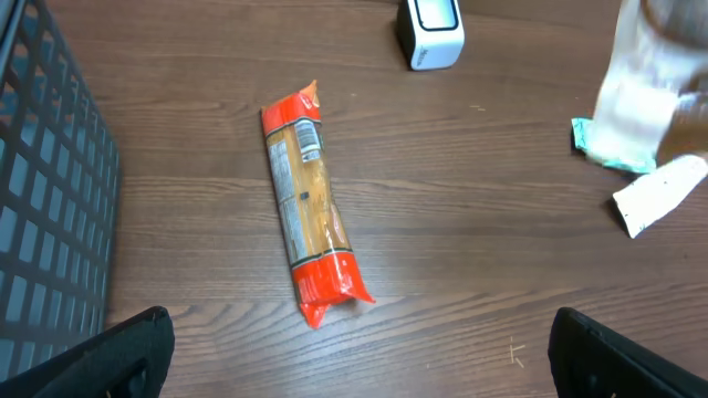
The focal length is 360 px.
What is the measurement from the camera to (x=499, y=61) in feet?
2.163

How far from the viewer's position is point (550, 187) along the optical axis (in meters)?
0.561

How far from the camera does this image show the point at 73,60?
0.311m

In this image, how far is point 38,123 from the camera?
24.8cm

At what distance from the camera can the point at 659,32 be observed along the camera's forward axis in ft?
0.685

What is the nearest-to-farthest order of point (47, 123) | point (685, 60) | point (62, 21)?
1. point (685, 60)
2. point (47, 123)
3. point (62, 21)

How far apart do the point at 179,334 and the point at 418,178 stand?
361 mm

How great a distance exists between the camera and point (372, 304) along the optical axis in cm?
43.8

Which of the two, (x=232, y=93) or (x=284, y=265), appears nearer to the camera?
(x=284, y=265)

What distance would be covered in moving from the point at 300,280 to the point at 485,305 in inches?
9.51

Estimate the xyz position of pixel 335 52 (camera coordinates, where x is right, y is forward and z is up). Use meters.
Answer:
(-0.033, 0.594, 0.244)

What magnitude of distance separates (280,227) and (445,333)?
0.243 meters

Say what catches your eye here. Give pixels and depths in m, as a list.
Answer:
- white scanner (431, 32): 0.564 m

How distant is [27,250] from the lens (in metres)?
0.230

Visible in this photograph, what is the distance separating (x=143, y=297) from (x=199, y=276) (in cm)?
6.1

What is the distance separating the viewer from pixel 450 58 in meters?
0.602

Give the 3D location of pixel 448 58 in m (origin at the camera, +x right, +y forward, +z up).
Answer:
(0.156, 0.600, 0.238)

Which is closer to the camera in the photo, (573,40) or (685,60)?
(685,60)
